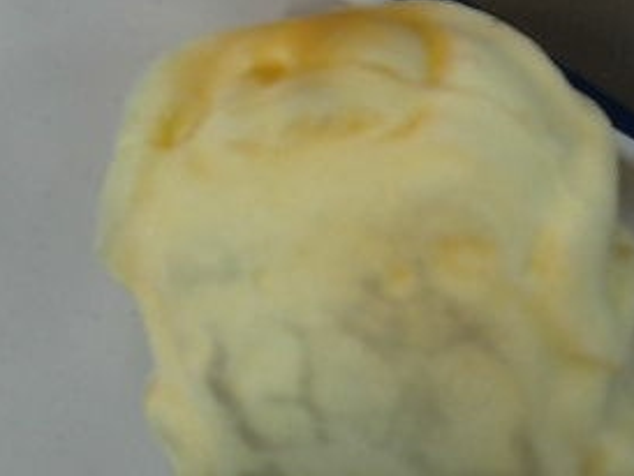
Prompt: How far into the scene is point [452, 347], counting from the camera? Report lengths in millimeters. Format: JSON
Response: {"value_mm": 125}

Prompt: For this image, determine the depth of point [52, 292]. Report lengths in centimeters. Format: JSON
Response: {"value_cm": 18}

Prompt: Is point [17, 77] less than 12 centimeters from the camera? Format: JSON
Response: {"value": false}

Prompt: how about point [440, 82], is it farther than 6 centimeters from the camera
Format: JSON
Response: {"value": true}

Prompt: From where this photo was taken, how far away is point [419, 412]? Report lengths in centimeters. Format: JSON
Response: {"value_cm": 13}

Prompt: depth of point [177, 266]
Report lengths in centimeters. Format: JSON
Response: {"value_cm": 13}

